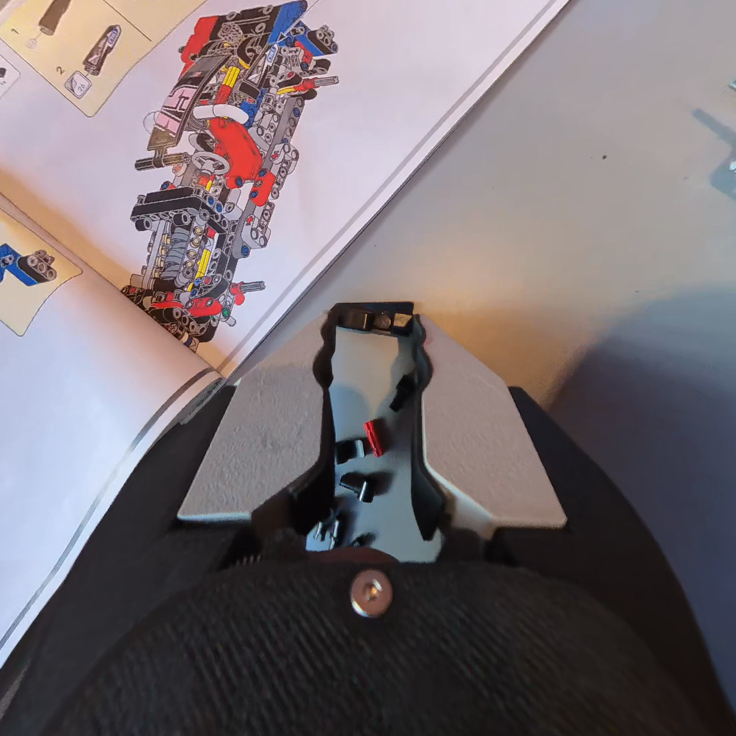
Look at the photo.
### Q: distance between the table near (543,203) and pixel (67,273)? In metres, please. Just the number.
0.199

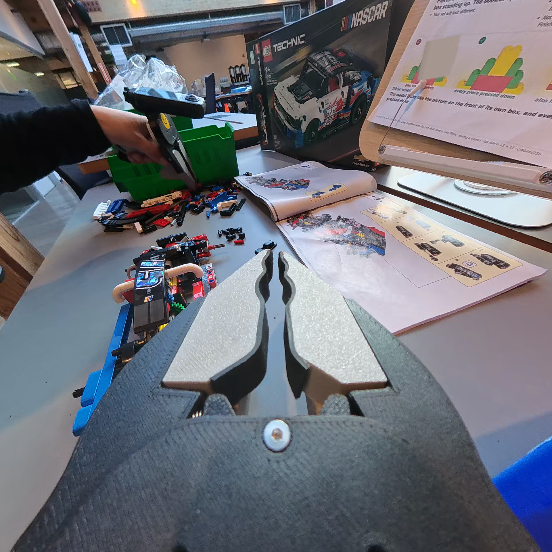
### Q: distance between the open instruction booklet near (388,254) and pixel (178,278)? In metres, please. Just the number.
0.249

